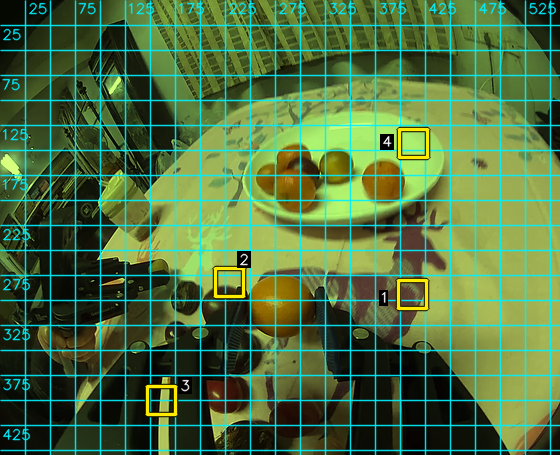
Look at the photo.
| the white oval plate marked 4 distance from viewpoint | 22.4 cm |
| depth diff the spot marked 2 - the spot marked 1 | 7.3 cm |
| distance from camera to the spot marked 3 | 13.9 cm |
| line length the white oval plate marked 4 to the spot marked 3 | 41.1 cm |
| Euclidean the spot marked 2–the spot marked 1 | 16.8 cm |
